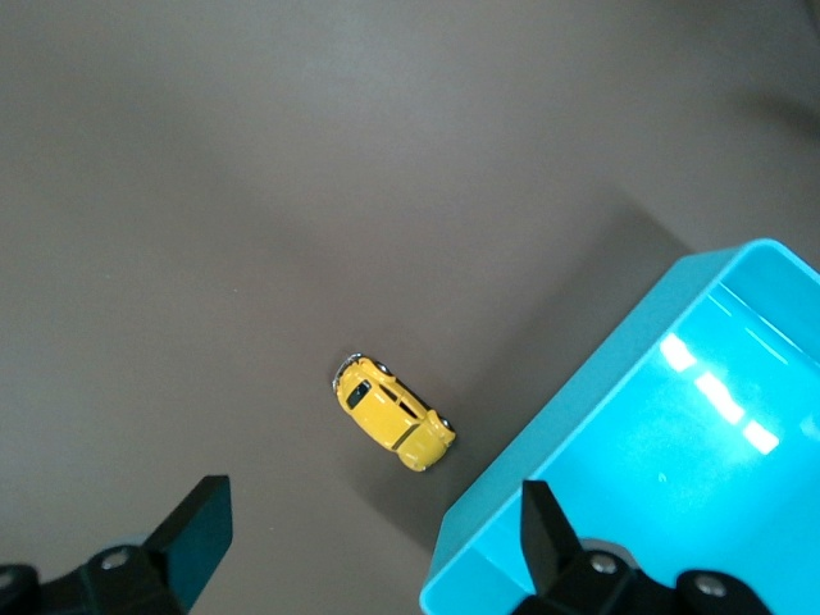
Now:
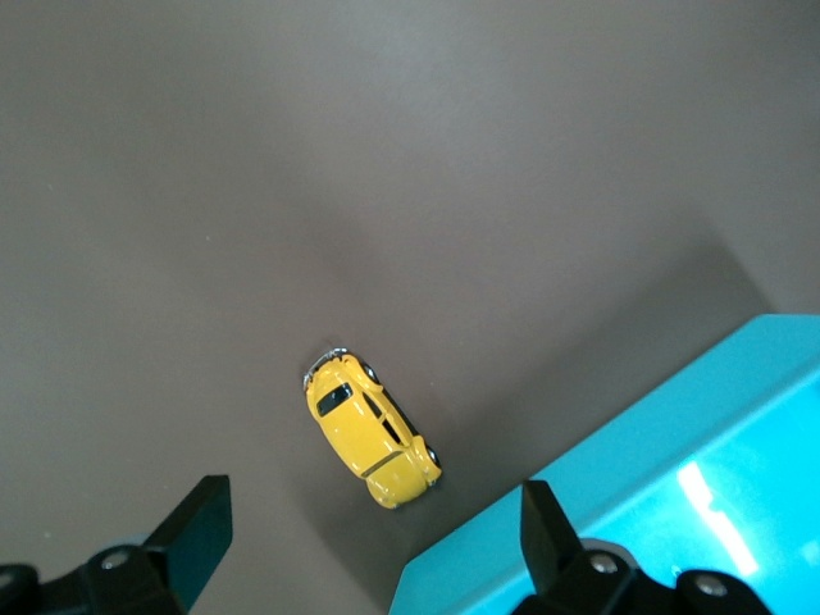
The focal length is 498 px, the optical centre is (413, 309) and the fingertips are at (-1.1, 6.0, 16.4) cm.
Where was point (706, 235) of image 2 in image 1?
[625, 203]
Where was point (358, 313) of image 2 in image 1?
[363, 323]
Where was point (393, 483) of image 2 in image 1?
[419, 451]
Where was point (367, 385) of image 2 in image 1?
[382, 378]
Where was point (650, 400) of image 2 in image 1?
[607, 344]
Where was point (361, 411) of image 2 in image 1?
[381, 399]
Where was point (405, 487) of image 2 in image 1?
[429, 452]
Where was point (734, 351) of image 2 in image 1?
[662, 292]
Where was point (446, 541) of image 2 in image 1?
[471, 489]
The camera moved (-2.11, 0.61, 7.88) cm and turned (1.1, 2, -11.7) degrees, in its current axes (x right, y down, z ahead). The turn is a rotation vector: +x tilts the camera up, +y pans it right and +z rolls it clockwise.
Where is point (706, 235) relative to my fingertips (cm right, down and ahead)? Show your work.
Match in image 1: (625, 203)
Lens distortion: small
Without the rotation = (625, 203) rotated by (-1.1, -2, 11.7) degrees = (620, 257)
Shift in x = 620 - 706 = -86 px
Pixels from centre = 620 - 413 = 207 px
Depth = (focal length · move right - pixels from centre · move ahead) / shift = (498 · (-2.11) - 207 · 7.88) / (-86) = (-1050.78 - 1631.16) / (-86) = -2681.94 / (-86) = 31.2 cm
Right of the camera ≈ 18.6 cm
Down from the camera ≈ -4.7 cm
Offset = (right, down, depth) - fingertips = (18.6, -4.7, 31.2) - (-1.1, 6.0, 16.4) = (19.7, -10.7, 14.8) cm
Between the fingers? no
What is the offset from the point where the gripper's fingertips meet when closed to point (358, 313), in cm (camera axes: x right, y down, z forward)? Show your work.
Match in image 1: (363, 323)
Lens distortion: small
Without the rotation = (363, 323) rotated by (-1.1, -2, 11.7) degrees = (343, 320)
Shift in x = 343 - 358 = -15 px
Pixels from centre = 343 - 413 = -70 px
Depth = (focal length · move right - pixels from centre · move ahead) / shift = (498 · (-2.11) - (-70) · 7.88) / (-15) = (-1050.78 - (-551.6)) / (-15) = -499.18 / (-15) = 33.3 cm
Right of the camera = (x - centre x) · depth / focal length = (358 - 413) · 33.3 / 498 = -3.7 cm
Down from the camera = (y - centre y) · depth / focal length = (313 - 309) · 33.3 / 498 = 0.3 cm
Offset = (right, down, depth) - fingertips = (-3.7, 0.3, 33.3) - (-1.1, 6.0, 16.4) = (-2.6, -5.7, 16.9) cm
Between the fingers? no
